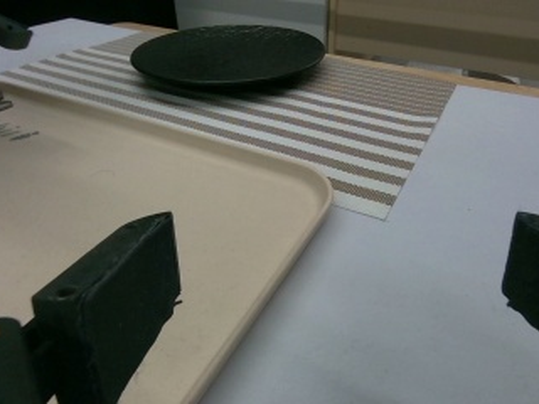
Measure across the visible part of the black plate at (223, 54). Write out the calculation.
True size ~ 19.9 cm
Edge pixels: (132, 56), (322, 56)
Apparent size = 322 - 132 = 190 px
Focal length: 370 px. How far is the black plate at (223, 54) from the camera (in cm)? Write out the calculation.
Depth = focal length * true size / apparent size = 370 * 19.9 / 190 = 38.8 cm
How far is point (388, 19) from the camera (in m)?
1.339
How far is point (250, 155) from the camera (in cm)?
25.2
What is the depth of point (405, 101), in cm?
35.1
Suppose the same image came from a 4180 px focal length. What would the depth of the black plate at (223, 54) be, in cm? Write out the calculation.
Depth = focal length * true size / apparent size = 4180 * 19.9 / 190 = 437.8 cm
